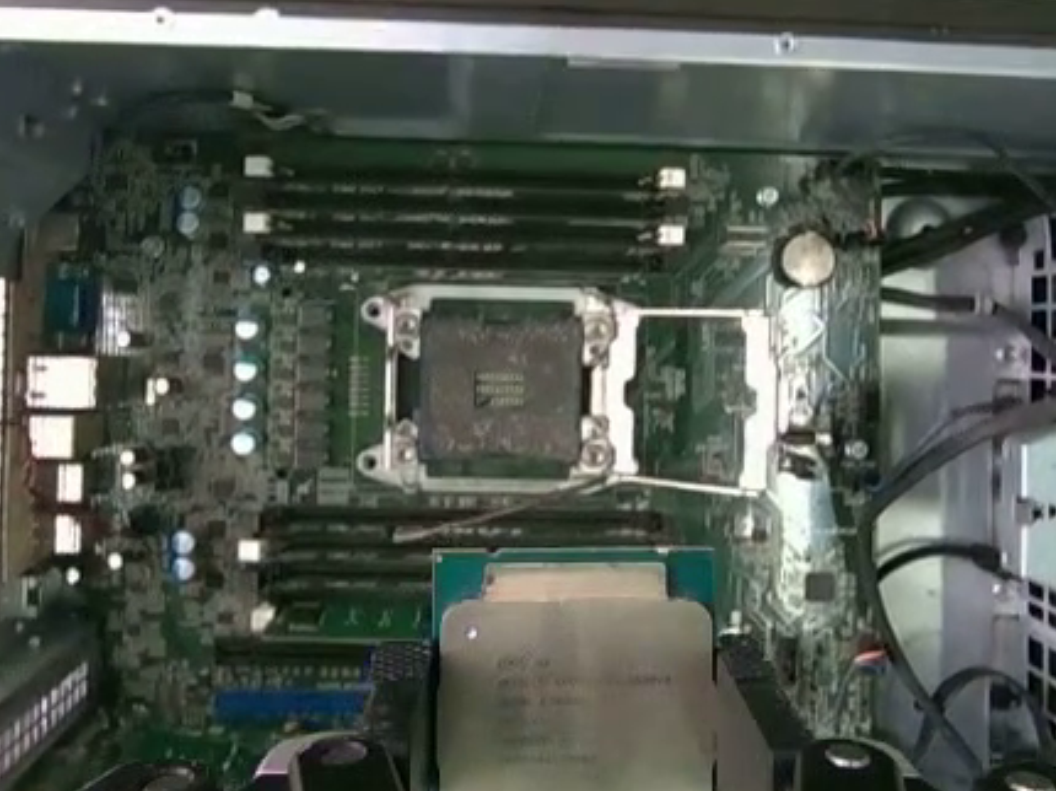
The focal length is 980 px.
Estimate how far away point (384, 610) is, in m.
0.354
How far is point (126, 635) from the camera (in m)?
0.352
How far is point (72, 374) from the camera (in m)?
0.325
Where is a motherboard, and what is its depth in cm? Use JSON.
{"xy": [349, 359], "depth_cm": 35.8}
